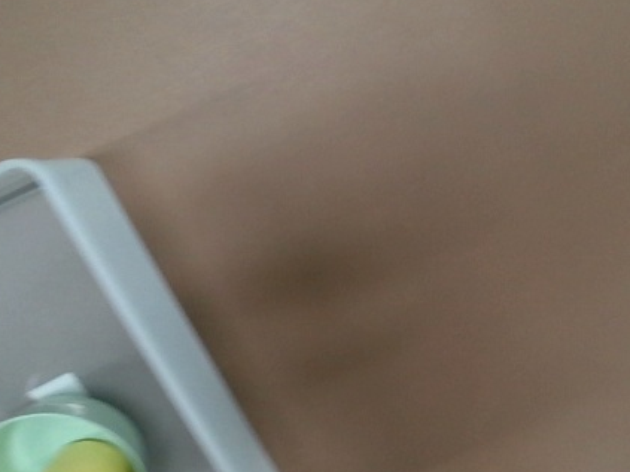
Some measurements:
Point (x=297, y=434) lies at a distance from the bowl near (x=9, y=450) of about 20.8 cm.
From where the picture was taken, the bowl near (x=9, y=450) is about 40.9 cm away.
The range from the camera to point (x=486, y=282) is 41.8 cm.
Point (x=180, y=371) lies at a distance from point (x=499, y=305) of about 23.4 cm.
Comparing point (x=499, y=305) and point (x=180, y=371), the more distant object is point (x=499, y=305).
